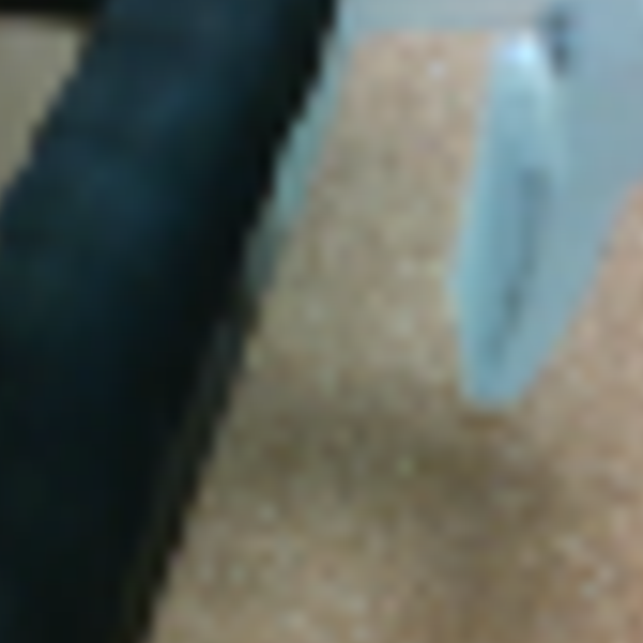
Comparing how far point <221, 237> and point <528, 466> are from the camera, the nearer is point <221, 237>.
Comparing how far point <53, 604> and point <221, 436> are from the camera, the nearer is point <53, 604>.
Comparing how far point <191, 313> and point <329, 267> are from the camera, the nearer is point <191, 313>.
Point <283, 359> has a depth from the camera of 36.9 cm.
